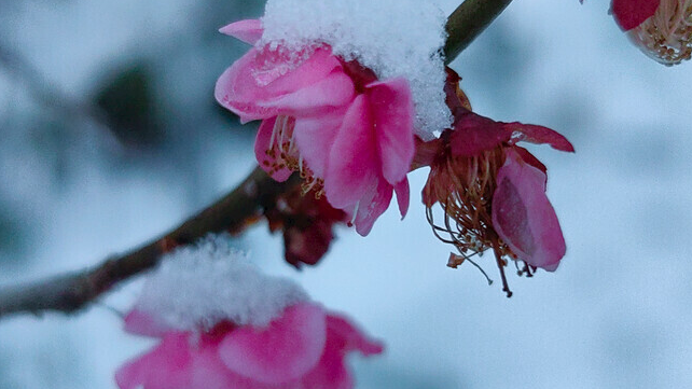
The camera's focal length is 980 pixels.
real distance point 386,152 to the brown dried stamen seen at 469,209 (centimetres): 1.6
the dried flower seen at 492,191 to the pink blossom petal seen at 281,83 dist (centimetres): 2.2
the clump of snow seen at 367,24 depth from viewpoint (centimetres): 8.4
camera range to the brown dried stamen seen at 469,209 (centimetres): 9.3
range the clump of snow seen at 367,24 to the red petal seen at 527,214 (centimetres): 2.2
